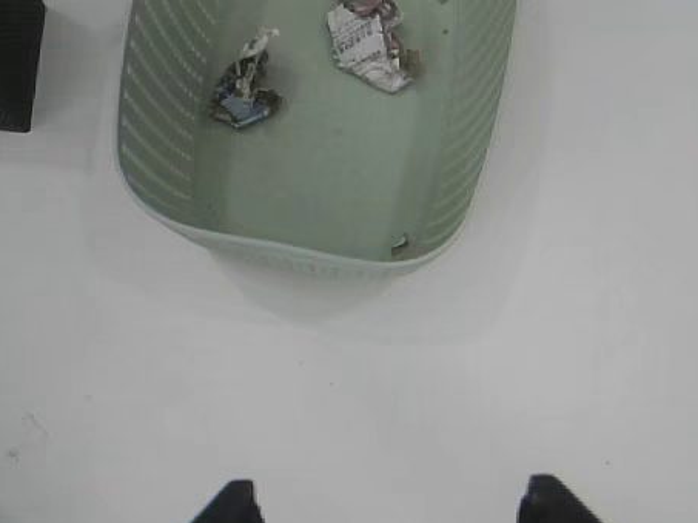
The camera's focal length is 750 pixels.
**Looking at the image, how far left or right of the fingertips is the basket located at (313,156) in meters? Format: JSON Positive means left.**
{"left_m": 0.03}

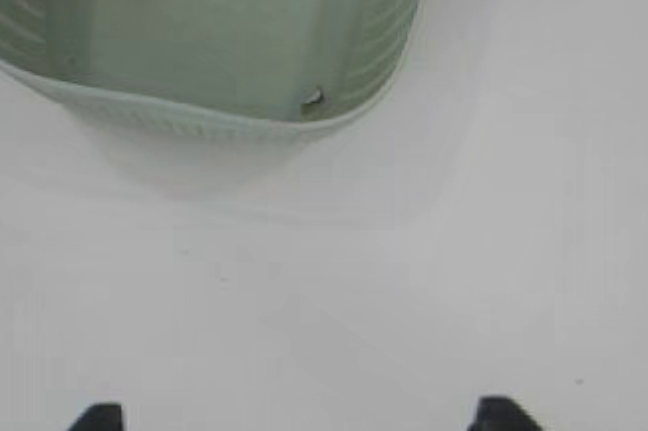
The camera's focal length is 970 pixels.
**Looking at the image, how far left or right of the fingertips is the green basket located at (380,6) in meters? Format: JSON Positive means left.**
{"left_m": -0.04}

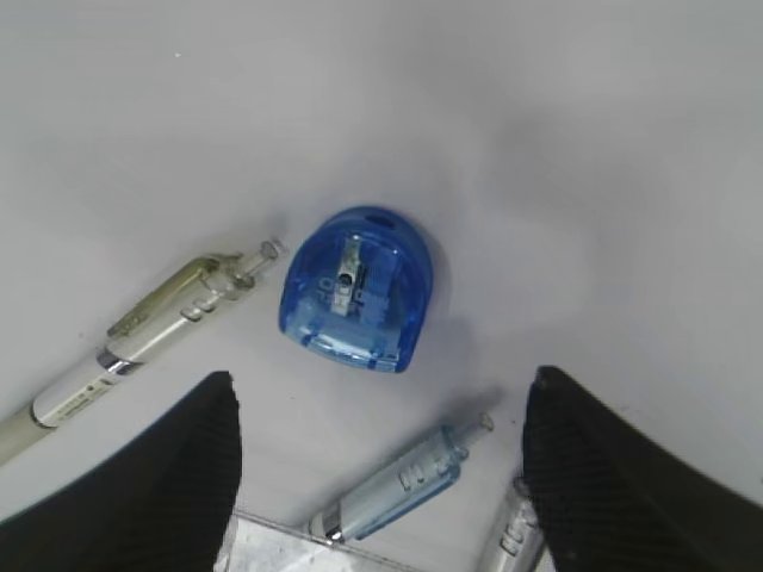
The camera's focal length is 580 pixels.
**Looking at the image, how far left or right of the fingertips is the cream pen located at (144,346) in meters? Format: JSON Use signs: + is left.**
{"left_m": 0.07}

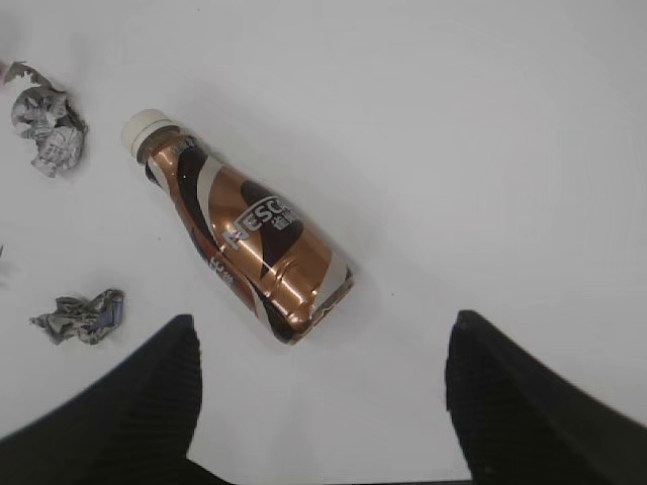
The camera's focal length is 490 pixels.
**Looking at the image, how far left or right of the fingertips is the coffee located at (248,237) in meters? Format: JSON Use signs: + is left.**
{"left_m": 0.04}

